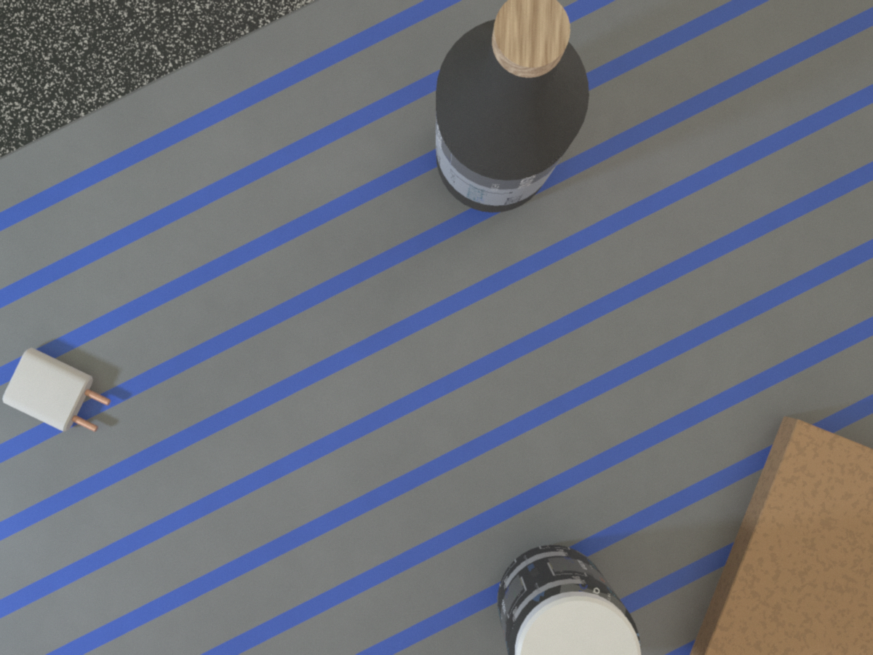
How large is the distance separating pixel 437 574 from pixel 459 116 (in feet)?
1.087

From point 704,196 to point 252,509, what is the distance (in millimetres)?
362

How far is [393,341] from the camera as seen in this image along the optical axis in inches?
29.33

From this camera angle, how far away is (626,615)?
24.33 inches

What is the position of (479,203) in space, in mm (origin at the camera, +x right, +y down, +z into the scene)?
(27, -78, 710)

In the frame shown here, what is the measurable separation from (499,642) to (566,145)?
13.79 inches

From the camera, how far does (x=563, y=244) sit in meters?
0.746

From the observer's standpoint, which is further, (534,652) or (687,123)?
(687,123)

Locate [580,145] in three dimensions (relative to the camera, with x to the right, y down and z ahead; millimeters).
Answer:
(95, -120, 747)

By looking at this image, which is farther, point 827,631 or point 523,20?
point 827,631

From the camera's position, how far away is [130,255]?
74.6 centimetres

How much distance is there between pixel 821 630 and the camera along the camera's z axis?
2.339 ft

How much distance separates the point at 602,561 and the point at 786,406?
158 millimetres

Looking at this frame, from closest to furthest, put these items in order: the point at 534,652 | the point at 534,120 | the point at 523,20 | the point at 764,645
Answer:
the point at 523,20 < the point at 534,120 < the point at 534,652 < the point at 764,645

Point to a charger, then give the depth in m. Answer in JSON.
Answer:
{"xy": [50, 391], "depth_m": 0.731}

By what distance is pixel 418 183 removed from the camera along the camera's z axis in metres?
0.746

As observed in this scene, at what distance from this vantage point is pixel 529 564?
699 mm

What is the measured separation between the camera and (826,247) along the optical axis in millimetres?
746
